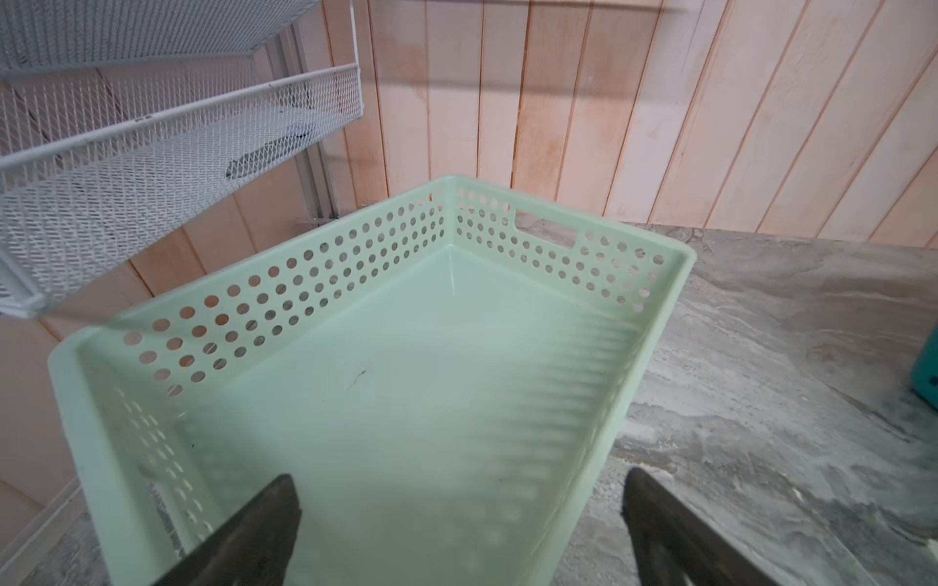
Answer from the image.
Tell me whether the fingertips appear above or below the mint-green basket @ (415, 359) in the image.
below
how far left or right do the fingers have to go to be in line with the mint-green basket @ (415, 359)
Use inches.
1.3 left
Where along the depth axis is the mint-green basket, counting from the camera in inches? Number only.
10.8
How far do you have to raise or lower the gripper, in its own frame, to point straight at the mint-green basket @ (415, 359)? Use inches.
3.0 down
